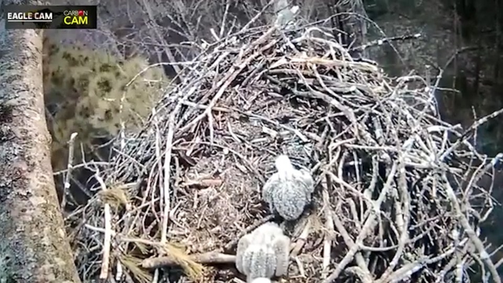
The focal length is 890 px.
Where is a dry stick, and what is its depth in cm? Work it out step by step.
Position in the image: (168, 163)
Opposite edges: (161, 242), (191, 88)
Apparent size = √((191 - 161)² + (242 - 88)²) = 157 px
Physical size ≈ 70.0 cm
Depth = focal length × physical size / apparent size = 890 × 70.0 / 157 = 396.8 cm
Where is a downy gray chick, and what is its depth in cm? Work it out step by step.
Position in the image: (288, 189)
Opposite edges: (287, 156), (288, 219)
Apparent size = √((288 - 287)² + (219 - 156)²) = 63 px
Physical size ≈ 27.0 cm
Depth = focal length × physical size / apparent size = 890 × 27.0 / 63 = 381.4 cm
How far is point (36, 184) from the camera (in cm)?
365.1
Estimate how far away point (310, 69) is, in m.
4.343
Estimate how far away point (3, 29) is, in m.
3.907
